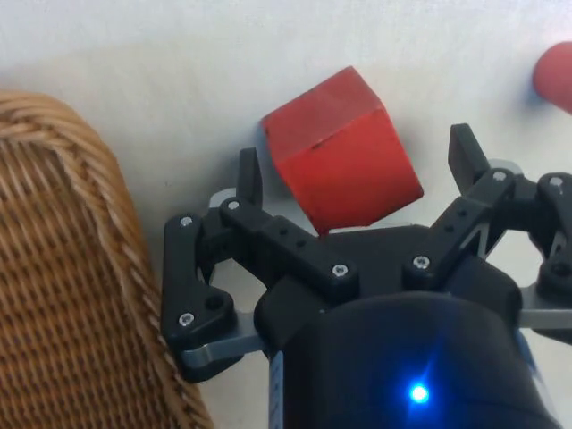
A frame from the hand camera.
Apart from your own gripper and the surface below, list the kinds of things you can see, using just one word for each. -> Basket, cube, cylinder
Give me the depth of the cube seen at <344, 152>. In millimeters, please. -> 215 millimetres
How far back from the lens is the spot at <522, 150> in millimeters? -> 286 millimetres
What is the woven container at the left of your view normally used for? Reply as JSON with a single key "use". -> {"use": "holding or carrying items"}
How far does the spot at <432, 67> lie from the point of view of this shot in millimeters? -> 252 millimetres
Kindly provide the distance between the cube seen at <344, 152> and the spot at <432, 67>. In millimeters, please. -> 73 millimetres
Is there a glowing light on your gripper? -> Yes, a blue one.
